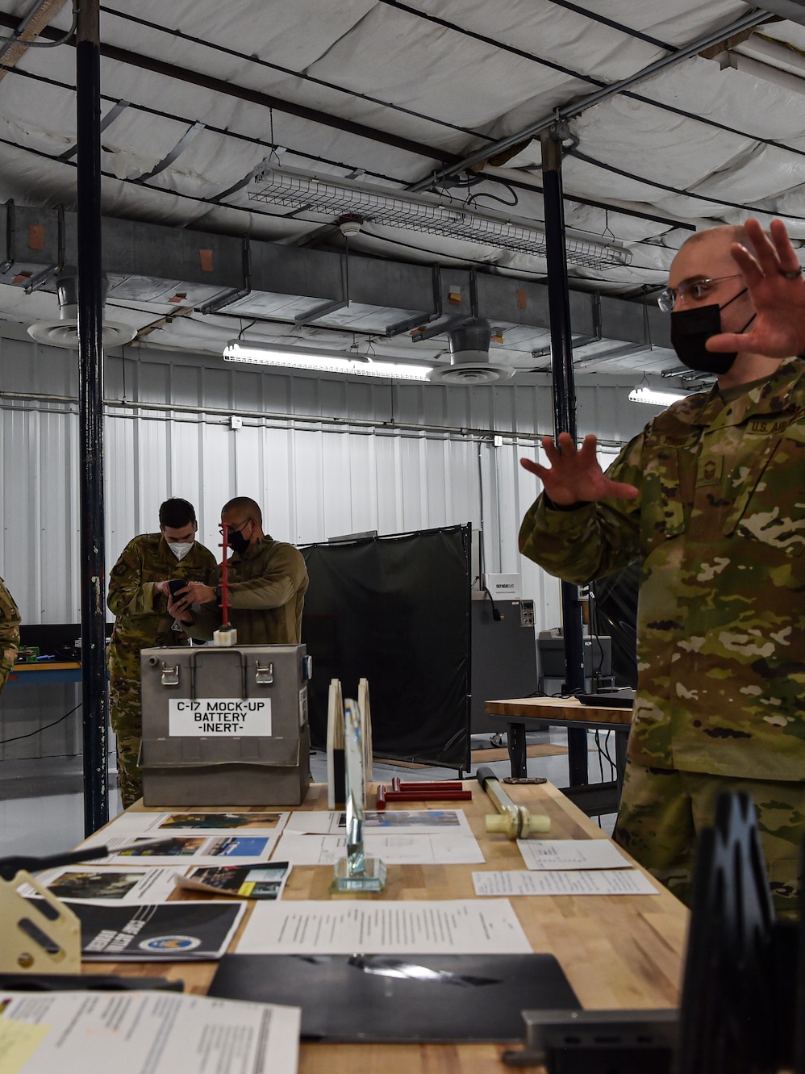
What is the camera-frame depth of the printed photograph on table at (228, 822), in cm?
182.3
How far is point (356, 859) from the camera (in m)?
1.39
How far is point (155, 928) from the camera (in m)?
1.14
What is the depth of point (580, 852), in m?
1.50
